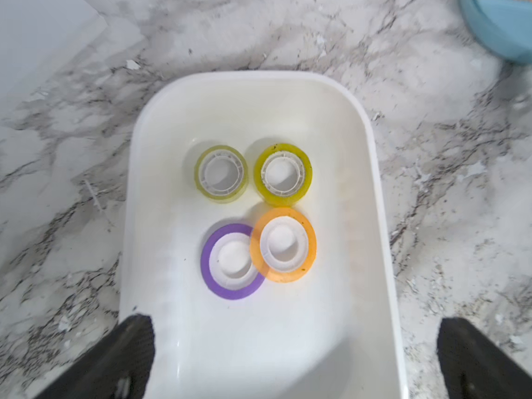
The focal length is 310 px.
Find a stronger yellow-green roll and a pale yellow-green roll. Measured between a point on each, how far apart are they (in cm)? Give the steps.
Stronger yellow-green roll: pixel (281, 172), depth ≈ 25.8 cm
Pale yellow-green roll: pixel (221, 172), depth ≈ 25.0 cm
Difference in the image plane ≈ 4.8 cm
Depth difference = 25.8 - 25.0 = 0.8 cm
Distance = sqrt(difference in the image plane^2 + depth difference^2) = sqrt(4.8^2 + 0.8^2) = 4.9 cm
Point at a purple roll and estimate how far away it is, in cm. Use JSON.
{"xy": [230, 261], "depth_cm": 23.9}
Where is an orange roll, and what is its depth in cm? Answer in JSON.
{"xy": [283, 245], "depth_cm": 24.5}
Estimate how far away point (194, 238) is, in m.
0.242
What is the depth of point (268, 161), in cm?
25.4
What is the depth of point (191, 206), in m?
0.247
